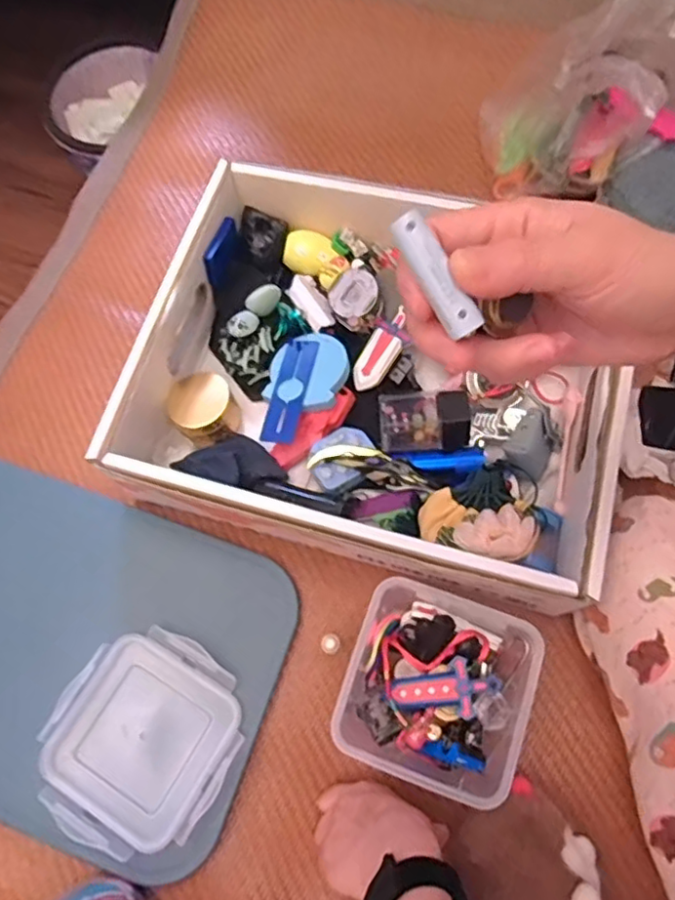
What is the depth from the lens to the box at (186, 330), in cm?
54.8
